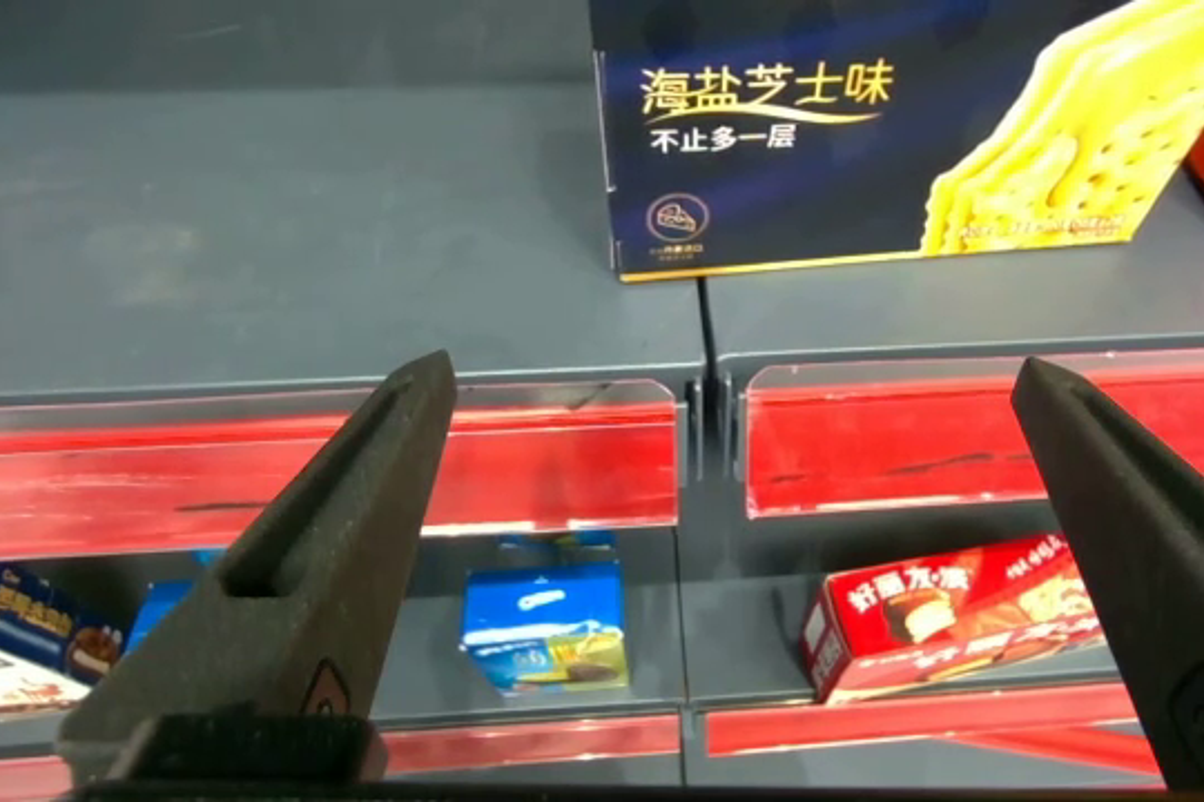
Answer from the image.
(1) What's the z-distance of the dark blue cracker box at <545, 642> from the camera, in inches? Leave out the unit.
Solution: 17.3
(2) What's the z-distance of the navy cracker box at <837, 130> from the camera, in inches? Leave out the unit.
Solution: 7.0
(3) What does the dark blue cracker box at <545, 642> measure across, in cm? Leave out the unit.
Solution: 9.6
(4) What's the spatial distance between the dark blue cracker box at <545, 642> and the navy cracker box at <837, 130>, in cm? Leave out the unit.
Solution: 36.0
